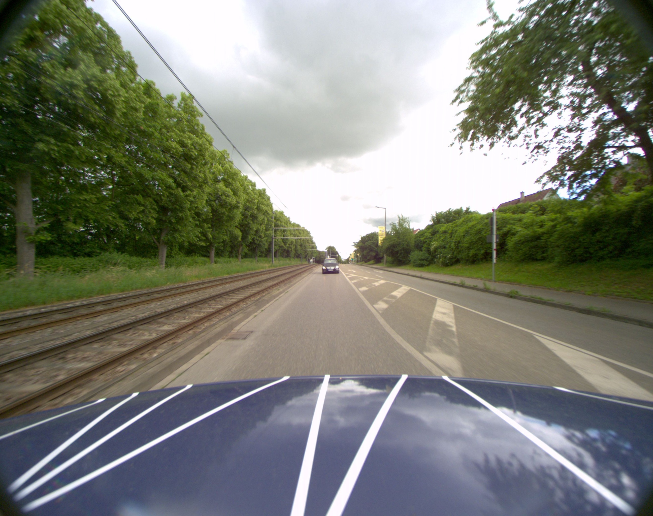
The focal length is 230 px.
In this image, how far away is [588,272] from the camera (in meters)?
10.8

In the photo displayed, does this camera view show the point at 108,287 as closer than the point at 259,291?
Yes

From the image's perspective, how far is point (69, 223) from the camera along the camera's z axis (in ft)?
40.7

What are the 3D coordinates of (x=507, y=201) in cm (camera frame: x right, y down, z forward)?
(3426, -1117, 4382)

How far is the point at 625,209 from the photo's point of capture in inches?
422

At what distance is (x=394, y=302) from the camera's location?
335 inches

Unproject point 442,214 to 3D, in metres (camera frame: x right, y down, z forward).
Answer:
(14.14, -5.66, 28.23)

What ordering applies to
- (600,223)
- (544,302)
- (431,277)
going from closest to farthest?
(544,302)
(600,223)
(431,277)

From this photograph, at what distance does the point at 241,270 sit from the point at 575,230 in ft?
84.9

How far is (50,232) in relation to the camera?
12.4 m

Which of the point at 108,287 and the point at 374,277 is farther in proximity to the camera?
the point at 374,277

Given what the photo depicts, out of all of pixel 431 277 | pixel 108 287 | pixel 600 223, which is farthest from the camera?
pixel 431 277

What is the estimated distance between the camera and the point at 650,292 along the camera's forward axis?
8.01 m

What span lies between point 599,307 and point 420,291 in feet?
18.8

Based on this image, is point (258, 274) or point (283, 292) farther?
point (258, 274)

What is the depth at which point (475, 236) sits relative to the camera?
18.5 m

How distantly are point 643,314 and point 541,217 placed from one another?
31.6ft

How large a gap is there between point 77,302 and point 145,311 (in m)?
3.38

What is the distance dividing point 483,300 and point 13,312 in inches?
634

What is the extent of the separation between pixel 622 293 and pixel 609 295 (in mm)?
527

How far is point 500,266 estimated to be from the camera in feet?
53.8

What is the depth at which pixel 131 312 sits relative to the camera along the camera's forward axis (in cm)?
784

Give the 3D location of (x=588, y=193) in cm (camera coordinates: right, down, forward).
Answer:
(1164, -300, 1025)
